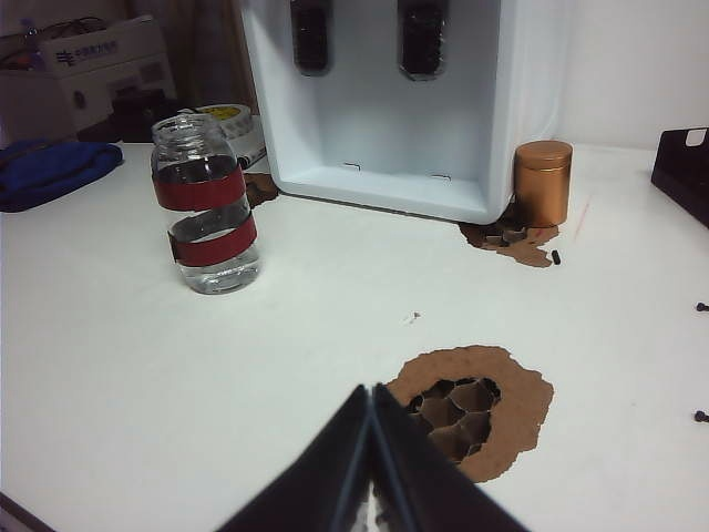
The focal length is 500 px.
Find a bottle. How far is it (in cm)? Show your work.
Location: (197, 177)
Edge pixels: (180, 114), (227, 291)
Span in the image = √((227 - 180)² + (291 - 114)²) = 183 px
Physical span ≈ 13.6 cm
Distance = focal length · physical span / span in the image = 500 · 13.6 / 183 = 37.2 cm
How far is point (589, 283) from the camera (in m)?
0.38
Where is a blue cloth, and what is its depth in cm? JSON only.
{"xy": [45, 174], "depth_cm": 62.0}
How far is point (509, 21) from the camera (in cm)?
36.5
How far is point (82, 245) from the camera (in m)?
0.49
